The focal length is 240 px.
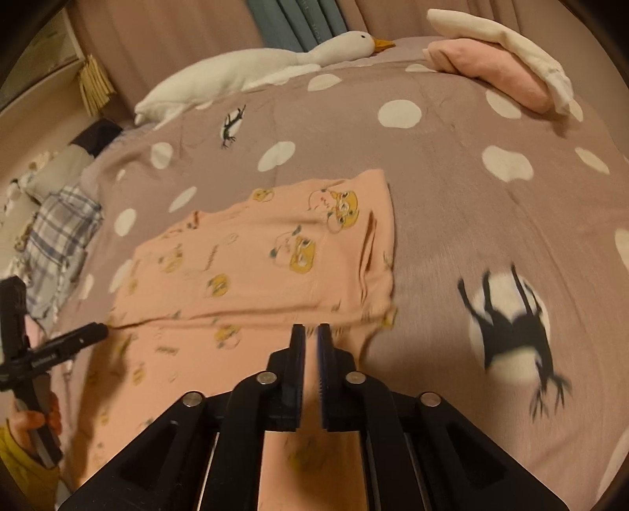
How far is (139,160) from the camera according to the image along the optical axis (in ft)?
1.42

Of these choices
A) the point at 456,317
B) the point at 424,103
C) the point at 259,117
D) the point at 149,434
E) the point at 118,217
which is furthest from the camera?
the point at 118,217

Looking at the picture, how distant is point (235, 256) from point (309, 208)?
3.15 inches

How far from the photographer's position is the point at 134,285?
0.894 ft

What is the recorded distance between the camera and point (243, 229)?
0.24m

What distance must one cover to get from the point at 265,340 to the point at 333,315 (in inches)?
2.01

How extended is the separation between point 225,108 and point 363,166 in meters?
0.38

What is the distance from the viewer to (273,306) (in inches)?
6.85

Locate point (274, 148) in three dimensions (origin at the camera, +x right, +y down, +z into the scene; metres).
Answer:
(-0.062, -0.196, 0.344)

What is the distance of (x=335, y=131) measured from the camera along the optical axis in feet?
1.00

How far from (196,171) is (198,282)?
0.31m

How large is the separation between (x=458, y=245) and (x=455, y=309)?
52mm

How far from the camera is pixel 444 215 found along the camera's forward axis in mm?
179

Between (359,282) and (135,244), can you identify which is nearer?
(359,282)

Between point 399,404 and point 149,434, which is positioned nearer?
point 149,434

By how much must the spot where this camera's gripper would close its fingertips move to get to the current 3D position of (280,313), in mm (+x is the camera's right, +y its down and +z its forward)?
(-25, -9, 43)

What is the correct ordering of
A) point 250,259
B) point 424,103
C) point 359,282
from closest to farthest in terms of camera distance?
point 359,282 < point 250,259 < point 424,103

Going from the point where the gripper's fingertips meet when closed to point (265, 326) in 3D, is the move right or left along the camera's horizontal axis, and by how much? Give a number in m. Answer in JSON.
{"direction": "left", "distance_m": 0.036}

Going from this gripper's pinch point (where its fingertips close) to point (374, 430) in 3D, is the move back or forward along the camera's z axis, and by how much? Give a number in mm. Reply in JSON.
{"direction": "back", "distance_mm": 73}

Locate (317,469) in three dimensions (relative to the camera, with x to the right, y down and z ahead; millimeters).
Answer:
(2, 106, 103)

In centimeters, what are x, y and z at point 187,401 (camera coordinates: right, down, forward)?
(-4.1, 4.1, 6.4)

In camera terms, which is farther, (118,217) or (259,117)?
(118,217)

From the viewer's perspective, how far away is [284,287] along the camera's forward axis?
0.18m

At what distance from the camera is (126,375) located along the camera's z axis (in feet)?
0.62

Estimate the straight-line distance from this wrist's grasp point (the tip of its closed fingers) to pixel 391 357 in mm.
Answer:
46

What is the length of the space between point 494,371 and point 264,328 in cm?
15.5

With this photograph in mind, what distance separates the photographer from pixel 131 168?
17.35 inches
